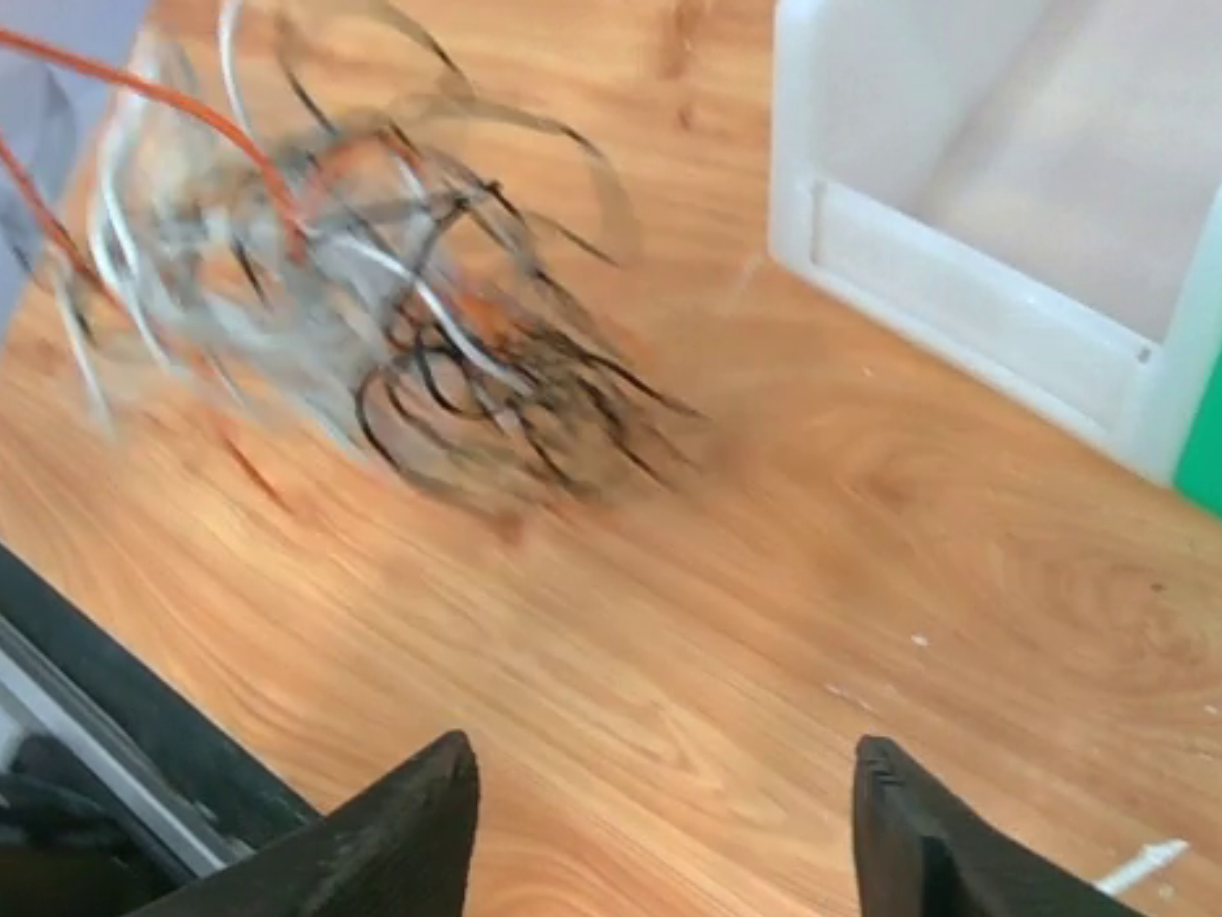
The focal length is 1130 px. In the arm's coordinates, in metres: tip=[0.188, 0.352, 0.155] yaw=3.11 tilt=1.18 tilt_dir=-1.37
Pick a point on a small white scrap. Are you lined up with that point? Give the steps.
Small white scrap: pixel (1158, 855)
Going straight down, the gripper lands at: (974, 831)
Gap right in the picture ≈ 0.041 m
Gap up in the picture ≈ -0.007 m
Picture right, in the arm's axes = (cos(yaw), sin(yaw)) = (cos(3.11), sin(3.11)) = (-1.000, 0.032)
Picture up, in the arm's axes = (-sin(yaw), cos(yaw)) = (-0.032, -1.000)
Move = gap right · picture right + gap up · picture up = 0.041 · (-1.000, 0.032) + (-0.007) · (-0.032, -1.000) = (-0.041, 0.008) m
Goal = tip + move = (0.188, 0.352) + (-0.041, 0.008) = (0.147, 0.360) m
Distance to move = √((-0.041)² + 0.008²) = 0.042 m
Lined up (within 0.02 m)? 0.042 ≥ 0.02, so no
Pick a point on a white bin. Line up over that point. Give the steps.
White bin: pixel (1043, 155)
Going straight down, the gripper lands at: (974, 831)
Gap right in the picture ≈ 0.031 m
Gap up in the picture ≈ 0.173 m
Picture right, in the arm's axes = (cos(yaw), sin(yaw)) = (cos(3.11), sin(3.11)) = (-1.000, 0.032)
Picture up, in the arm's axes = (-sin(yaw), cos(yaw)) = (-0.032, -1.000)
Move = gap right · picture right + gap up · picture up = 0.031 · (-1.000, 0.032) + 0.173 · (-0.032, -1.000) = (-0.037, -0.172) m
Goal = tip + move = (0.188, 0.352) + (-0.037, -0.172) = (0.151, 0.180) m
Distance to move = √((-0.037)² + (-0.172)²) = 0.176 m
Lined up already (within 0.02 m)? 0.176 ≥ 0.02, so no
